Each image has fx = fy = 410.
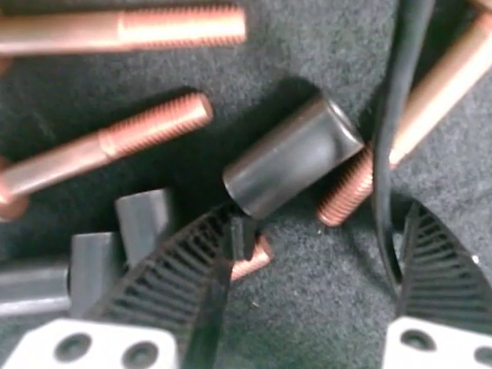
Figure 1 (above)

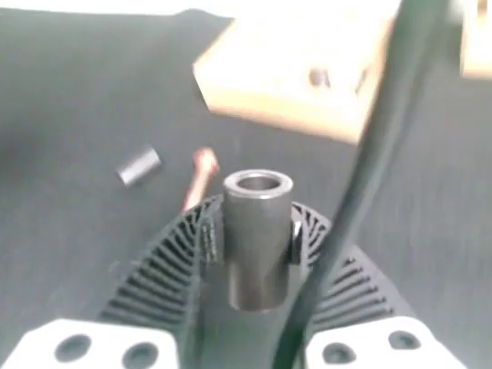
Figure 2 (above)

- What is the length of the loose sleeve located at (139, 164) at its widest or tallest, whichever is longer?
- 0.037 meters.
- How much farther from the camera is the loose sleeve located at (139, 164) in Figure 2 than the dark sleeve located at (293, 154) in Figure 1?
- 0.247 meters.
